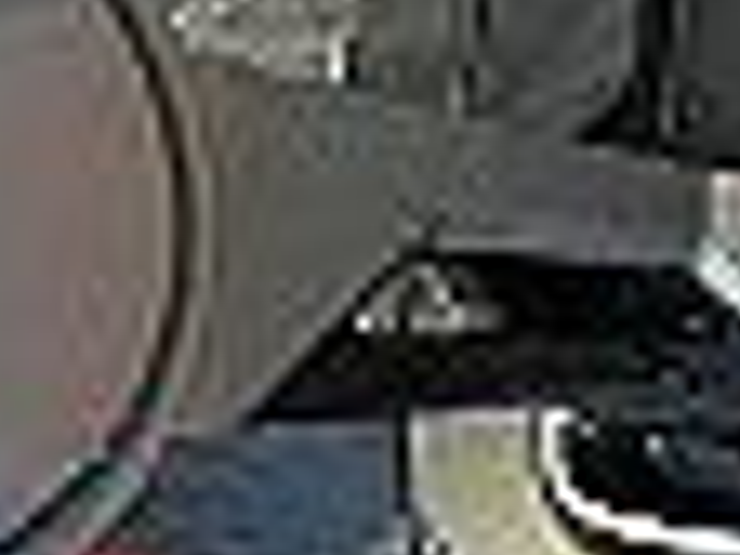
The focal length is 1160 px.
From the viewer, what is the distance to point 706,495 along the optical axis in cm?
55.6

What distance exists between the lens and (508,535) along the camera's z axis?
599mm

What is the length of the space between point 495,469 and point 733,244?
0.276 metres

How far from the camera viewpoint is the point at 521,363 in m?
0.311

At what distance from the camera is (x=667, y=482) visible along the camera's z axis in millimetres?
573

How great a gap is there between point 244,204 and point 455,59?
47.1cm

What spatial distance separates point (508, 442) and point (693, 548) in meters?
0.137

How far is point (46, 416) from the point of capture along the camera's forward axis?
0.187 meters

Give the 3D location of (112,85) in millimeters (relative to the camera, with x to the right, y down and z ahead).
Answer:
(-38, -29, 193)

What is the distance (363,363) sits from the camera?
285 mm

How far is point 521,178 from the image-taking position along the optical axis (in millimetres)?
295

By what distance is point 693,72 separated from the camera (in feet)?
1.970

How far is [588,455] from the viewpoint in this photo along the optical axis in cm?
56.7

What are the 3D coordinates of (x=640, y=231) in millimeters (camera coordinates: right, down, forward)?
(79, -14, 331)

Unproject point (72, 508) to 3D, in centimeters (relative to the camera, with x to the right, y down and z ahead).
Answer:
(-4.5, 3.6, 19.0)
